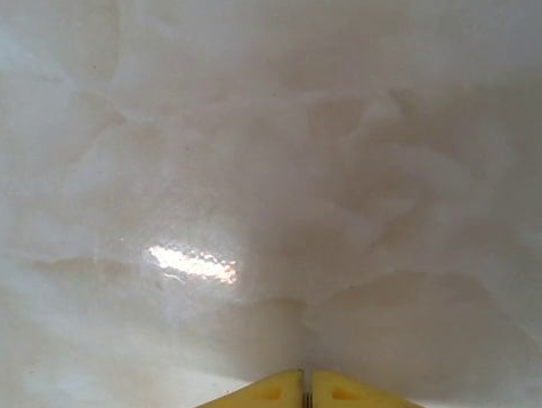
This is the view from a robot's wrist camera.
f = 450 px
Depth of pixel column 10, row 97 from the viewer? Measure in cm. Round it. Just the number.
9
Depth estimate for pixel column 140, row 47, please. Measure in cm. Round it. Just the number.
8
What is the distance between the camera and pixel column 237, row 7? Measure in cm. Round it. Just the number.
7
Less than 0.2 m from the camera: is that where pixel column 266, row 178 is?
yes
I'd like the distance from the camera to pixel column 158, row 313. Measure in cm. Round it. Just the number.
10
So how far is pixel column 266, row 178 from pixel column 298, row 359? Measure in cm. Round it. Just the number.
4
